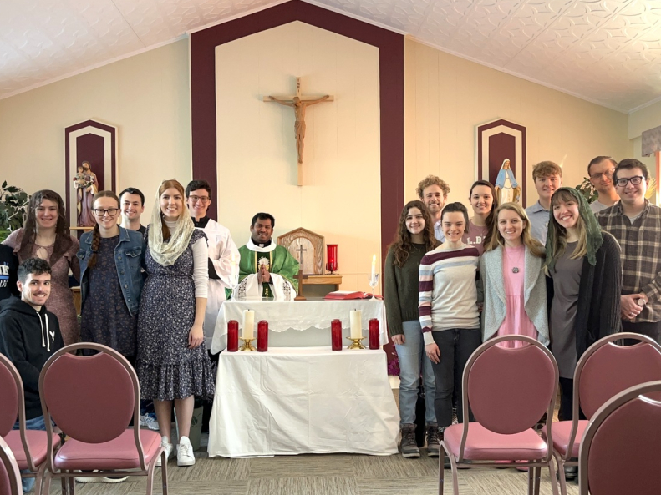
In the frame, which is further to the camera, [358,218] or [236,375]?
[358,218]

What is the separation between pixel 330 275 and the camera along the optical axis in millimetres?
5846

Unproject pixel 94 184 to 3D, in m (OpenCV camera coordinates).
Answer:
(-2.24, -0.60, 6.06)

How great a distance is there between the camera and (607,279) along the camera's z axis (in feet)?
8.89

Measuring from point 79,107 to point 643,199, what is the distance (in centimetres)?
514

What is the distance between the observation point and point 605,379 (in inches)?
83.5

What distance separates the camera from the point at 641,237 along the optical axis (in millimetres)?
2988

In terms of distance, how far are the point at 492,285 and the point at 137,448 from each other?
1.70 meters

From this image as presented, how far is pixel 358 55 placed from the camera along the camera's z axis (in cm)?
626

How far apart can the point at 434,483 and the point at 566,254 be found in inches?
46.1

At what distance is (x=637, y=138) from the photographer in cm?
633

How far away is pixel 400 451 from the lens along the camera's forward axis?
3287 mm

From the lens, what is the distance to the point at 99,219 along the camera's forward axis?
9.86 feet

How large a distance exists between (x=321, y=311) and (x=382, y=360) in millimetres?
408

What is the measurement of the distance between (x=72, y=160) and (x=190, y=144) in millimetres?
1143

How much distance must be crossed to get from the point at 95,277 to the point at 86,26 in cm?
315

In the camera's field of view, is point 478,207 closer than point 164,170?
Yes

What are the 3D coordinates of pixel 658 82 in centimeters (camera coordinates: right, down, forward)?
(279, -141, 549)

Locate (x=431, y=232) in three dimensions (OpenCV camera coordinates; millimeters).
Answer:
(525, -78, 3331)

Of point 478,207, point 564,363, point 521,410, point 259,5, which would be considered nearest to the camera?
point 521,410

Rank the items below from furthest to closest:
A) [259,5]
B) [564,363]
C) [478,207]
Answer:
[259,5]
[478,207]
[564,363]

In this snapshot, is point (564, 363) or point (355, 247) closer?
point (564, 363)

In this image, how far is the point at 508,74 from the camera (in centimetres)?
639
